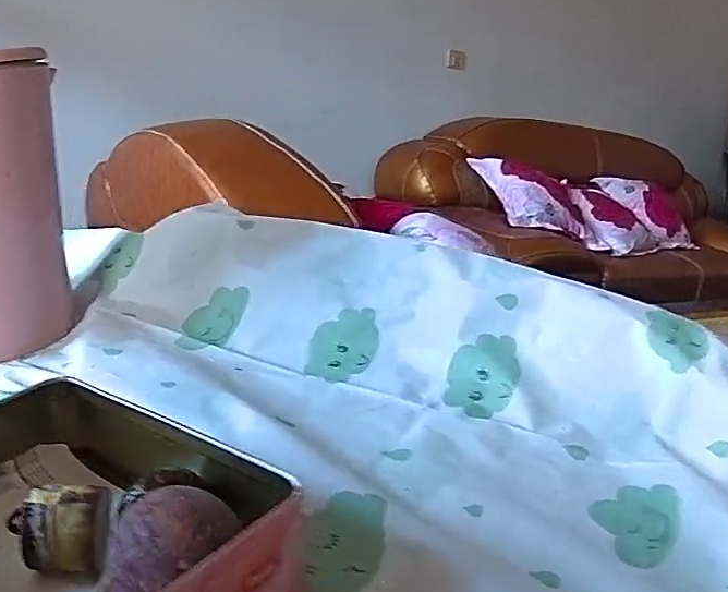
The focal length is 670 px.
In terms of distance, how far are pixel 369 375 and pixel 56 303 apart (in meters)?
0.232

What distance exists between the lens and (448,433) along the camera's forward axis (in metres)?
0.346

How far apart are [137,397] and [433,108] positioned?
9.088 feet

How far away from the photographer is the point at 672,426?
1.145 ft

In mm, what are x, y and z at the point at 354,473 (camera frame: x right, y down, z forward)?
(-4, 82, 302)

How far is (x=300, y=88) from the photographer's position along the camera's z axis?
2.606m

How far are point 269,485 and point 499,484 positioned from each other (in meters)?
0.131

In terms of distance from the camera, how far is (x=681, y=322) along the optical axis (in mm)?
391

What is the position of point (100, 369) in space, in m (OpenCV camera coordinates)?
(-0.154, 0.039, 0.371)

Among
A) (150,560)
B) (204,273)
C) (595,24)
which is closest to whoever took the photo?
(150,560)

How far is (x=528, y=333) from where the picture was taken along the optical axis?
403 mm

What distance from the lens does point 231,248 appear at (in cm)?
48.8

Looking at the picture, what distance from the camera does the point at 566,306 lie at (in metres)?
0.404

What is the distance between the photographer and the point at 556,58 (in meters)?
3.195

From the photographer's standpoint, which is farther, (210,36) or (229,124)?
(210,36)

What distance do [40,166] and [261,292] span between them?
0.179 m

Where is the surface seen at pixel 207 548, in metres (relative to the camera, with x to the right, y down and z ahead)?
(-0.046, 0.074, 0.184)

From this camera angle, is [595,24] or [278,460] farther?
[595,24]

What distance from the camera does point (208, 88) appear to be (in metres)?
2.421

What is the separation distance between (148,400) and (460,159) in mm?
2458

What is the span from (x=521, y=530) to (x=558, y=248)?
83.38 inches

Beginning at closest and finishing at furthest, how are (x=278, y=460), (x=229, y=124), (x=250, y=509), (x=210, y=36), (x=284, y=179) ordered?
(x=250, y=509)
(x=278, y=460)
(x=284, y=179)
(x=229, y=124)
(x=210, y=36)

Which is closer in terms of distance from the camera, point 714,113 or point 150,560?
point 150,560
